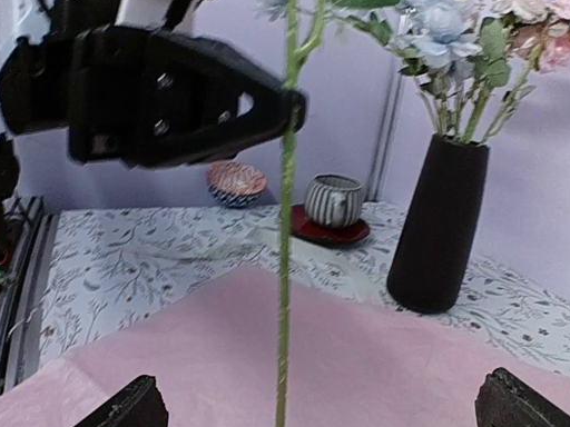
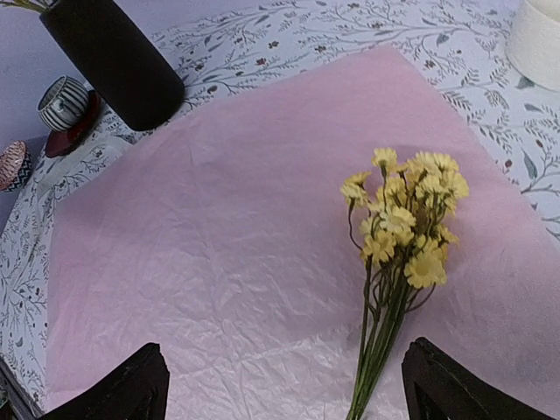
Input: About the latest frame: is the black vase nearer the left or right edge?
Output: left
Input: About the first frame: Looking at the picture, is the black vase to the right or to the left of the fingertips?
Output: right
